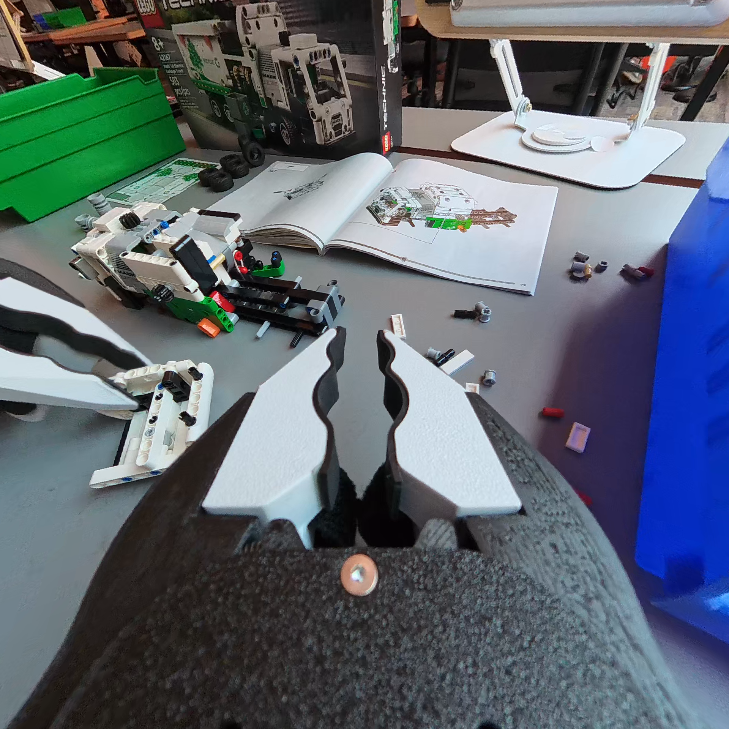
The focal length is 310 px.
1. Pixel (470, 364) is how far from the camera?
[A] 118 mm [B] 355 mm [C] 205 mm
C
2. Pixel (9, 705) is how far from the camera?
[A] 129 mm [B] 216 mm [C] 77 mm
A
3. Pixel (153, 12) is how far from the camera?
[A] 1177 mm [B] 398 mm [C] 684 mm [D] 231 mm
B
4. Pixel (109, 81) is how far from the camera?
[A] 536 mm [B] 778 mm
A
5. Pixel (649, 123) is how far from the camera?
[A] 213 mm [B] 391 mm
B
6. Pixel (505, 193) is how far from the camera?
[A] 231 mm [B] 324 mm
B
